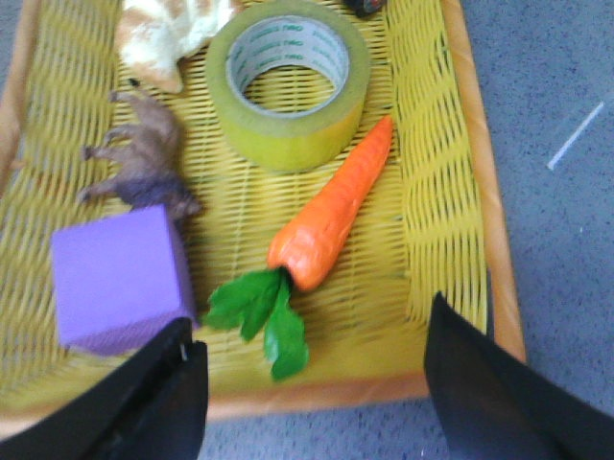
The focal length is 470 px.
Calculate the distance from the carrot at 337,212 to the yellow basket at 451,193. Measure in m. Answer in a sentence. Answer: Taking depth into account, the carrot at 337,212 and the yellow basket at 451,193 are 0.071m apart.
Calculate the distance from the point at 303,237 to the purple block at 120,278. Measure in m. Answer in a sentence. Answer: Taking depth into account, the point at 303,237 and the purple block at 120,278 are 0.103m apart.
Calculate the distance from the point at 196,193 to the tape at 288,80. Measure in m. Answer in a sentence. Answer: Taking depth into account, the point at 196,193 and the tape at 288,80 are 0.119m apart.
Calculate the distance from the point at 558,96 to the point at 383,149. Measure in m. Answer in a sentence. Answer: Taking depth into account, the point at 558,96 and the point at 383,149 are 0.163m apart.
Calculate the distance from the point at 539,369 to the point at 231,258. Measure in m. Answer in a sentence. Answer: Taking depth into account, the point at 539,369 and the point at 231,258 are 0.209m apart.
